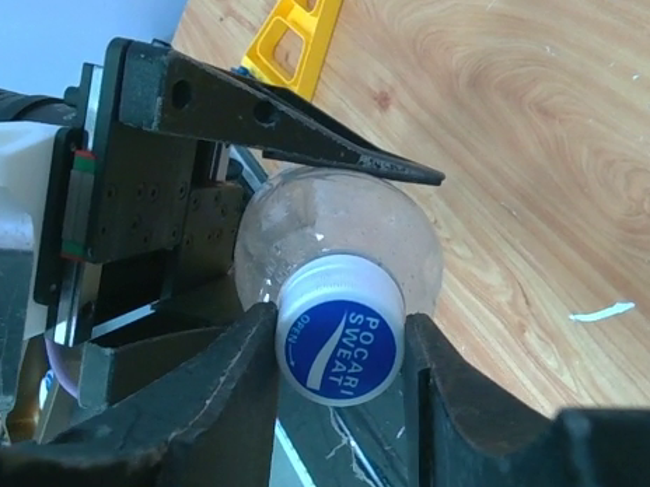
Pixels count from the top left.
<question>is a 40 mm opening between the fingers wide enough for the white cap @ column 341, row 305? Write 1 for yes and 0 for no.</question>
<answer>1</answer>
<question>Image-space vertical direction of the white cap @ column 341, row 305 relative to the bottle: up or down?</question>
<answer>Down.</answer>
